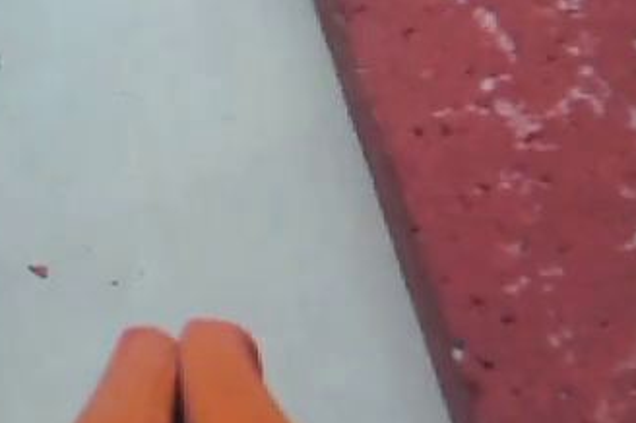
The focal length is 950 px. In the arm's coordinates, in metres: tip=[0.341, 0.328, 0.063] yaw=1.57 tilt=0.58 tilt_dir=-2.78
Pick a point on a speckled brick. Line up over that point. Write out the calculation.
Speckled brick: pixel (580, 290)
Where the gripper would land: (261, 367)
Gap right in the picture ≈ 0.053 m
Gap up in the picture ≈ 0.015 m
Picture right, in the arm's axes = (cos(yaw), sin(yaw)) = (cos(1.57), sin(1.57)) = (0.001, 1.000)
Picture up, in the arm's axes = (-sin(yaw), cos(yaw)) = (-1.000, 0.001)
Move = gap right × picture right + gap up × picture up = 0.053 × (0.001, 1.000) + 0.015 × (-1.000, 0.001) = (-0.015, 0.053) m
Goal = tip + move = (0.341, 0.328) + (-0.015, 0.053) = (0.326, 0.381) m
Distance to move = √((-0.015)² + 0.053²) = 0.055 m
Lined up to begin with (within 0.02 m)? 0.055 ≥ 0.02, so no
